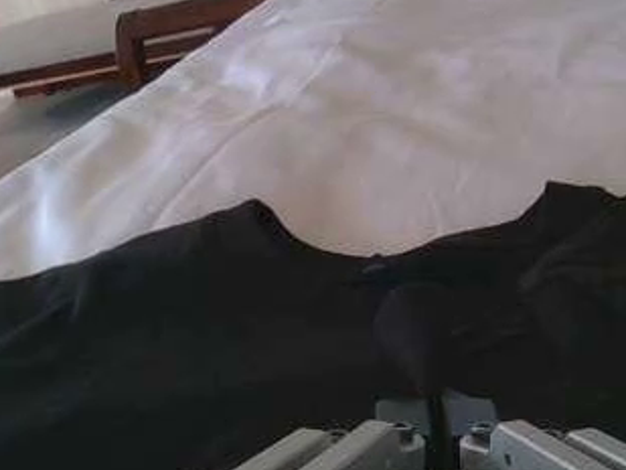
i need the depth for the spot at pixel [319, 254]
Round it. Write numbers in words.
Sixteen inches.
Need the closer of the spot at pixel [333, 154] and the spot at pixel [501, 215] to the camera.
The spot at pixel [501, 215].
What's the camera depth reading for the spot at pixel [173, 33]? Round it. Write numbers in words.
Sixty-five inches.
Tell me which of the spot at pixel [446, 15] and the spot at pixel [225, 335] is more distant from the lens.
The spot at pixel [446, 15].
